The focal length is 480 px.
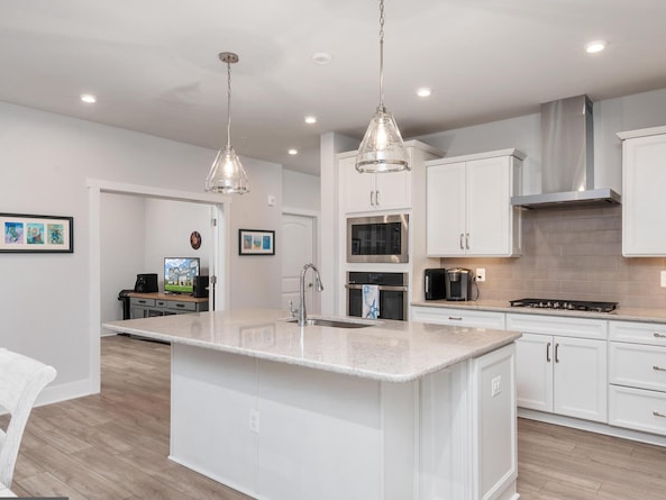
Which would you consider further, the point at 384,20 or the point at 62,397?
the point at 62,397

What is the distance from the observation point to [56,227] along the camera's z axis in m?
4.19

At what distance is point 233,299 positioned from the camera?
5.67 m

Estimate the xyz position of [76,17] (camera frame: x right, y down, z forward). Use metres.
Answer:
(-1.34, -1.21, 2.52)

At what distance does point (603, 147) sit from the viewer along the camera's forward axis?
3.83 metres

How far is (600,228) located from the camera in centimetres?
382

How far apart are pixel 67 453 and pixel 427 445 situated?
7.74 ft

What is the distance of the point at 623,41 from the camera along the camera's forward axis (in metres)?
2.77

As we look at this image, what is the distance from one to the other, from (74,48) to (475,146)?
3.32 meters

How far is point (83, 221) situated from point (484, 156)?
364cm

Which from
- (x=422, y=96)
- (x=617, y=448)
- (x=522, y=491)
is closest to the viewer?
(x=522, y=491)

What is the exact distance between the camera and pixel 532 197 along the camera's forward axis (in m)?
3.73

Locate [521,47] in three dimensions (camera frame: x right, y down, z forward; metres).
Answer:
(1.13, -1.21, 2.85)

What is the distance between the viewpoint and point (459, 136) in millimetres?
4598

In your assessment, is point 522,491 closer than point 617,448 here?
Yes

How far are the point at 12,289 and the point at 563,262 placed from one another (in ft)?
15.0

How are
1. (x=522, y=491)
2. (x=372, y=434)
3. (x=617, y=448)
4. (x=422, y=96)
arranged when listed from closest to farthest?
(x=372, y=434), (x=522, y=491), (x=617, y=448), (x=422, y=96)

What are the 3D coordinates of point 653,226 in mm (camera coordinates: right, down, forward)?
(2279, -168, 3350)

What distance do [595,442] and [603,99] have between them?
2.61m

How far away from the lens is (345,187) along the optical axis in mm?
4632

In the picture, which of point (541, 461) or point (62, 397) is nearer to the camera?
point (541, 461)

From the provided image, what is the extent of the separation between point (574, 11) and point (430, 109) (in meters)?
1.62

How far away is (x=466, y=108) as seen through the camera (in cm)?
397
